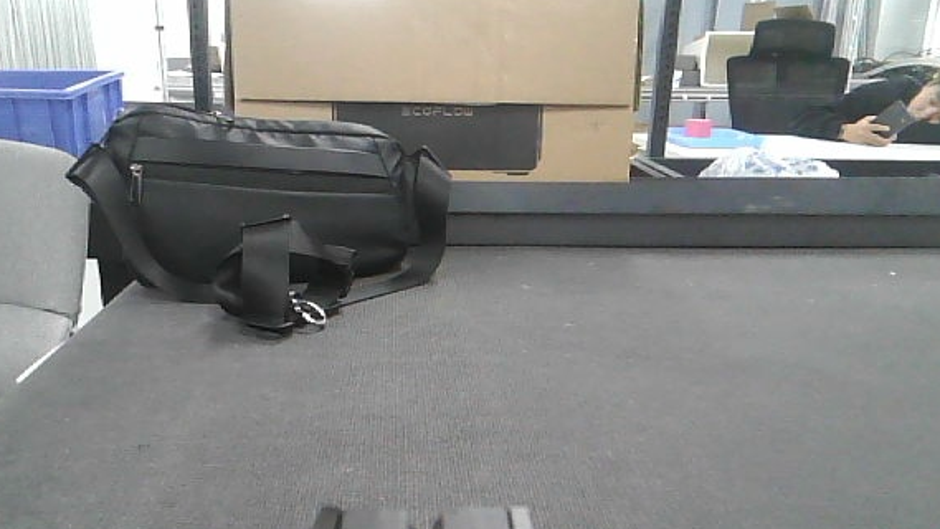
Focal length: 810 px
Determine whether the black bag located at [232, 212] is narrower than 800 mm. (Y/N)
Y.
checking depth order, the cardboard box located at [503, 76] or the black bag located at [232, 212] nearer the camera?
black bag
